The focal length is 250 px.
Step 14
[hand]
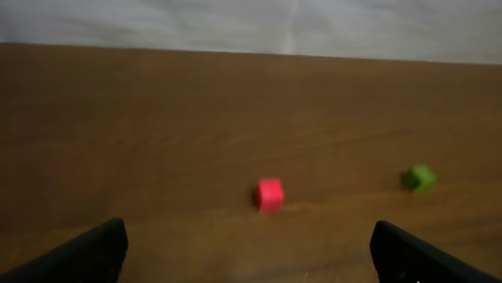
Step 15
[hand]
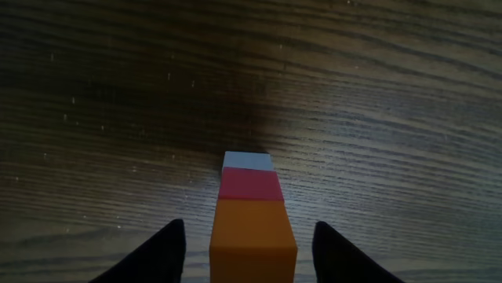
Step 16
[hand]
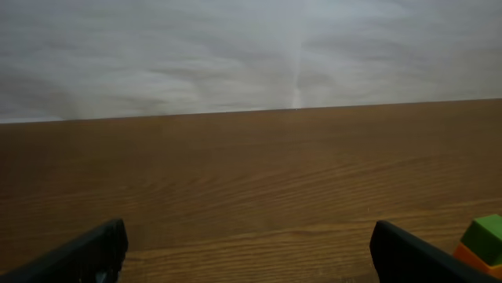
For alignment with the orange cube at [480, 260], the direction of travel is right.
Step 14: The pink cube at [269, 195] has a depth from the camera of 29.5 cm.
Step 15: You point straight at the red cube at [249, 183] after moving 0.1 cm right and 1.0 cm up.
